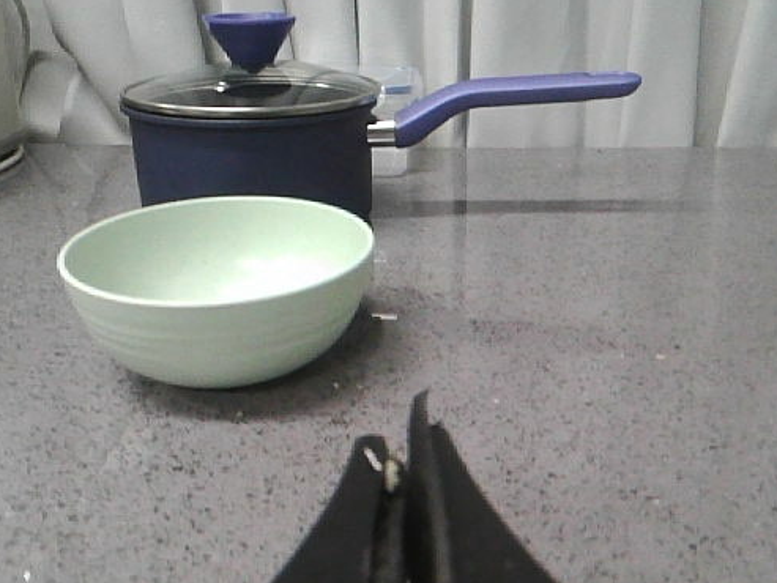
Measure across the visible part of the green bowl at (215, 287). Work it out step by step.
Real size ≈ 11.8 cm
Edges: (71, 300), (369, 284)
Size in pixels = √((369 - 71)² + (300 - 284)²) = 298 px
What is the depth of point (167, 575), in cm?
23.5
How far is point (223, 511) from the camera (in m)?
0.262
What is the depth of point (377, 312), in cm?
40.7
